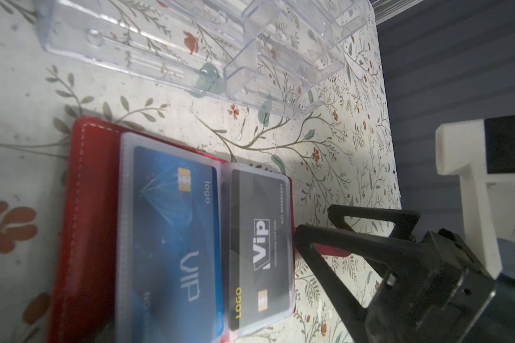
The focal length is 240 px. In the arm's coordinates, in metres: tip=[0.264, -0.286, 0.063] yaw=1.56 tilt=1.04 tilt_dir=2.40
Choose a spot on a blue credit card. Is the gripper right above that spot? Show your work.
Blue credit card: at (176, 271)
Going straight down, the gripper lands at: (205, 303)
Gap right in the picture ≈ -0.016 m
Gap up in the picture ≈ 0.016 m
Picture right, in the arm's axes = (cos(yaw), sin(yaw)) = (cos(1.56), sin(1.56)) = (0.011, 1.000)
Picture up, in the arm's axes = (-sin(yaw), cos(yaw)) = (-1.000, 0.011)
Move = gap right · picture right + gap up · picture up = -0.016 · (0.011, 1.000) + 0.016 · (-1.000, 0.011) = (-0.016, -0.016) m
Target = tip + move = (0.264, -0.286) + (-0.016, -0.016) = (0.248, -0.302) m
Length of the move = √((-0.016)² + (-0.016)²) = 0.023 m
Lined up (within 0.02 m)? 0.023 ≥ 0.02, so no
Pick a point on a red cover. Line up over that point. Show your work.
Red cover: at (83, 294)
Going straight down, the gripper lands at: (205, 303)
Gap right in the picture ≈ -0.048 m
Gap up in the picture ≈ 0.009 m
Picture right, in the arm's axes = (cos(yaw), sin(yaw)) = (cos(1.56), sin(1.56)) = (0.011, 1.000)
Picture up, in the arm's axes = (-sin(yaw), cos(yaw)) = (-1.000, 0.011)
Move = gap right · picture right + gap up · picture up = -0.048 · (0.011, 1.000) + 0.009 · (-1.000, 0.011) = (-0.010, -0.048) m
Target = tip + move = (0.264, -0.286) + (-0.010, -0.048) = (0.254, -0.334) m
Length of the move = √((-0.010)² + (-0.048)²) = 0.049 m
Lined up before moving (within 0.02 m)? 0.049 ≥ 0.02, so no
